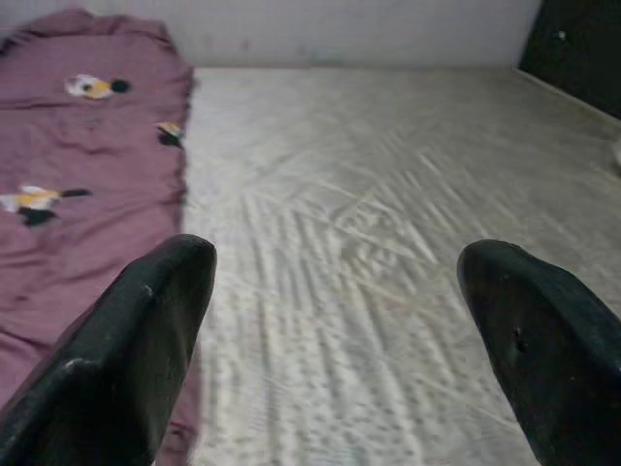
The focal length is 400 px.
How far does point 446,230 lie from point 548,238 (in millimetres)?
180

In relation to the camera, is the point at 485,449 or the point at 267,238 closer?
the point at 485,449

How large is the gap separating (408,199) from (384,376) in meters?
0.38

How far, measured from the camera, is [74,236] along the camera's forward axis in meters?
0.57

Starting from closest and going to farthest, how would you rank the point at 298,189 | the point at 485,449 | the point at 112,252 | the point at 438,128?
the point at 485,449
the point at 112,252
the point at 298,189
the point at 438,128

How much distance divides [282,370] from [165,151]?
0.51 m

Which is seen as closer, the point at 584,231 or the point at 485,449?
the point at 485,449

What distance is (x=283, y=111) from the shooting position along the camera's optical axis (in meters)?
1.03

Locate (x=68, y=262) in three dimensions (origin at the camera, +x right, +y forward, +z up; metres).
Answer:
(-0.334, 0.536, -0.040)

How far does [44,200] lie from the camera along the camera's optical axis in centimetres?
63.0

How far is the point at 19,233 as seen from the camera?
577mm

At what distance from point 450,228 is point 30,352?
0.62 metres

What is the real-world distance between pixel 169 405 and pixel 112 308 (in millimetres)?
27

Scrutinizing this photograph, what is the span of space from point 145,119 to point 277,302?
1.841 feet

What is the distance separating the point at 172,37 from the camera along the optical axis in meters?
1.20

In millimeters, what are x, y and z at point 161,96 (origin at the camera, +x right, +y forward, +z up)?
(-373, 966, 335)

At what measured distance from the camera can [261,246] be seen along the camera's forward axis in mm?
620

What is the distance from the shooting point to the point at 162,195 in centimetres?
66.4

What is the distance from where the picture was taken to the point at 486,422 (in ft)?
1.39

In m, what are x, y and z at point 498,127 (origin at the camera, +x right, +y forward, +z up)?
(0.496, 1.063, 0.285)

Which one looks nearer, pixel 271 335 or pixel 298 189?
pixel 271 335

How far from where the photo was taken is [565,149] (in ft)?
3.23

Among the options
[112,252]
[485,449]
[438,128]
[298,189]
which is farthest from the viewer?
[438,128]
